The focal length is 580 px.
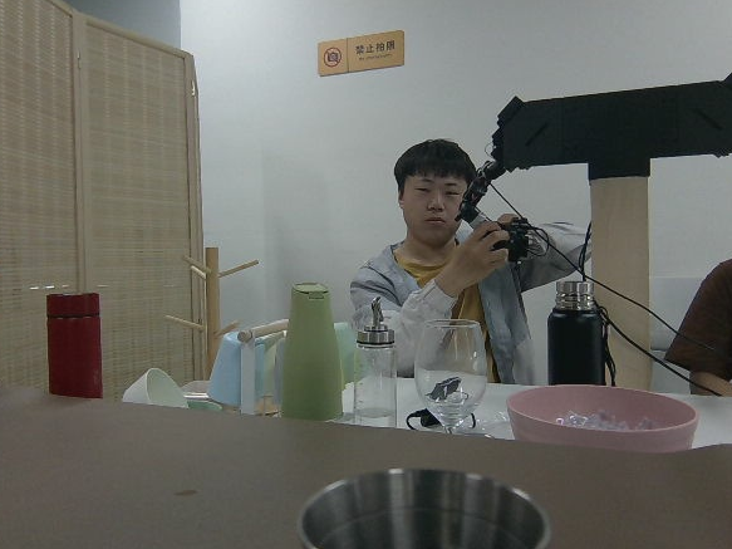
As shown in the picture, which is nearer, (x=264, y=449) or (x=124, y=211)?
(x=264, y=449)

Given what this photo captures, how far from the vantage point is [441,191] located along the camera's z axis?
1543 millimetres

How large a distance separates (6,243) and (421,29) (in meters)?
1.837

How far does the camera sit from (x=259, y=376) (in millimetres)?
763

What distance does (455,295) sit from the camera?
129.1cm

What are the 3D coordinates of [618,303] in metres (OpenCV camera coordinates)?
(0.443, 0.051, 1.027)

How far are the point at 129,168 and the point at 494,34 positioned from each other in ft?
5.063

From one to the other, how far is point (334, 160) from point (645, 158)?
1.763m

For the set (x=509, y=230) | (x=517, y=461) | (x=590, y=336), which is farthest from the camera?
(x=509, y=230)

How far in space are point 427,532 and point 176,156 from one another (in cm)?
183.3

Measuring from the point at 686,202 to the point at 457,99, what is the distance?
3.194 feet

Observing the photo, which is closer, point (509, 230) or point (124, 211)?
point (509, 230)

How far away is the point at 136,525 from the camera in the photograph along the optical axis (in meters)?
0.362

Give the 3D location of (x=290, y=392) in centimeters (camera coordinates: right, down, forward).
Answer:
(-8.3, 13.0, 64.5)

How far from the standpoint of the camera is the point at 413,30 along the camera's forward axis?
249.1 cm

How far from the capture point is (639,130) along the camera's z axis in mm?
1008

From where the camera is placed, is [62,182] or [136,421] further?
[62,182]

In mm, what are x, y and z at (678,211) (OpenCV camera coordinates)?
(1178, -237, 2200)

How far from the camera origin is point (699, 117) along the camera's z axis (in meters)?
0.973

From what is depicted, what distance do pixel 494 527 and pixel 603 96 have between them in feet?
3.218

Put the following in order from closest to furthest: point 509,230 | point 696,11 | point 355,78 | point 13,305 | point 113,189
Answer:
point 509,230 → point 13,305 → point 113,189 → point 696,11 → point 355,78

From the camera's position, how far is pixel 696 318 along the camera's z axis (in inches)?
56.43

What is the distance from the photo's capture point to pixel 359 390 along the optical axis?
793 millimetres
